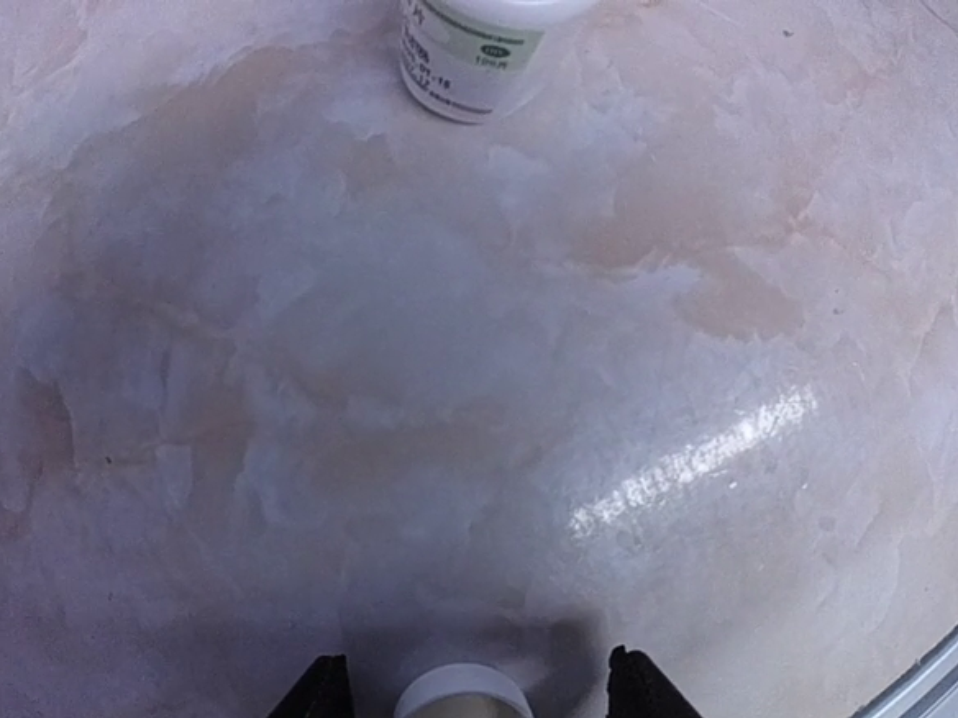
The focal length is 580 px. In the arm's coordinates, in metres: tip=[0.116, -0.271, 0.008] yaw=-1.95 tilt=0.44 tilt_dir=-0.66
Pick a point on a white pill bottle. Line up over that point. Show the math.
White pill bottle: at (478, 58)
Going straight down, the gripper lands at: (481, 678)
Gap right in the picture ≈ -0.001 m
Gap up in the picture ≈ 0.099 m
Picture right, in the arm's axes = (cos(yaw), sin(yaw)) = (cos(-1.95), sin(-1.95)) = (-0.370, -0.929)
Picture up, in the arm's axes = (-sin(yaw), cos(yaw)) = (0.929, -0.370)
Move = gap right · picture right + gap up · picture up = -0.001 · (-0.370, -0.929) + 0.099 · (0.929, -0.370) = (0.092, -0.036) m
Target = tip + move = (0.116, -0.271) + (0.092, -0.036) = (0.208, -0.307) m
Length of the move = √(0.092² + (-0.036)²) = 0.099 m
Lined up to begin with (within 0.02 m)? 0.099 ≥ 0.02, so no
